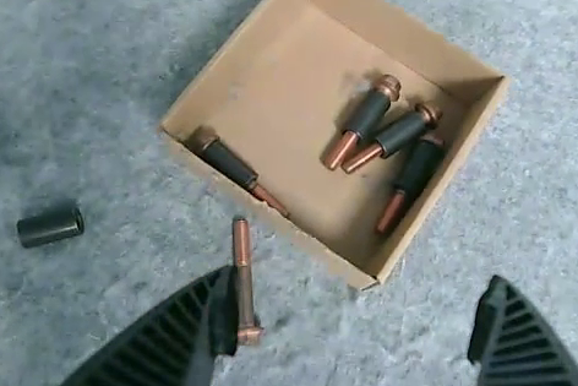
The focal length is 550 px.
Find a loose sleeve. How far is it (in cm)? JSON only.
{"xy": [50, 227], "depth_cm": 33.3}
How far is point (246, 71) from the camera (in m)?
0.383
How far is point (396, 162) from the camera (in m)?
0.370
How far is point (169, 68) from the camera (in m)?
0.390
